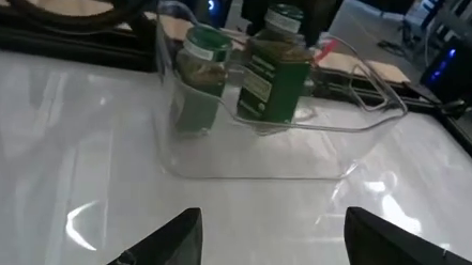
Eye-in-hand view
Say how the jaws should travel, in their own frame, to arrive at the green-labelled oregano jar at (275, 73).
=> Right by 0.4 inches, up by 1.1 inches, forward by 8.0 inches.
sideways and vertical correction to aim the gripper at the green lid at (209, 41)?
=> Left by 1.9 inches, up by 2.0 inches.
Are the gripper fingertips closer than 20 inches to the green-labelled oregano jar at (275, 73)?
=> Yes.
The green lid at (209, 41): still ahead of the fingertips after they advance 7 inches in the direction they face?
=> Yes.
